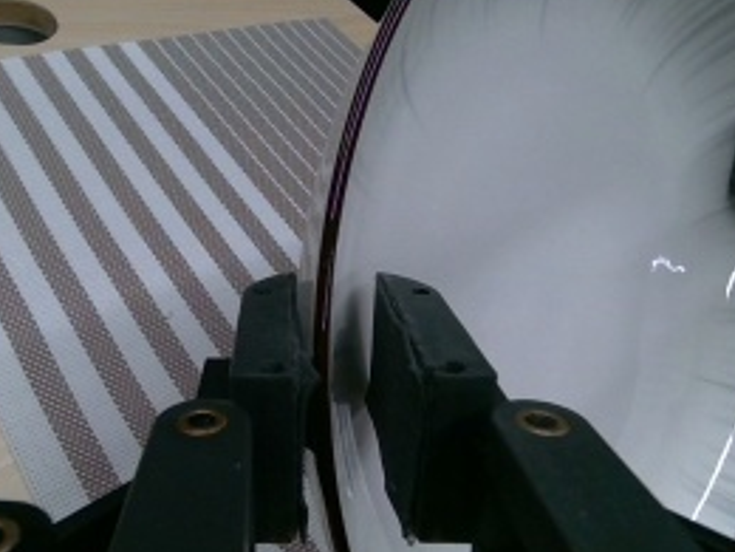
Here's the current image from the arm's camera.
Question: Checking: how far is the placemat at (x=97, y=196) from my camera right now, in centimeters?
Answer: 26.6 centimeters

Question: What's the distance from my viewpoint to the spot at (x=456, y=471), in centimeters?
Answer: 7.8 centimeters

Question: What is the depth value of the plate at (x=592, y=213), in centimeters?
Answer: 16.7 centimeters

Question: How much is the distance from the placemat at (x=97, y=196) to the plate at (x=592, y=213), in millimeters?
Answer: 206 millimeters

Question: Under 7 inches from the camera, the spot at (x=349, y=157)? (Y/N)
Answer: Y

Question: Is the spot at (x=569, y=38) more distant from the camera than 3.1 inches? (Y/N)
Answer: Y

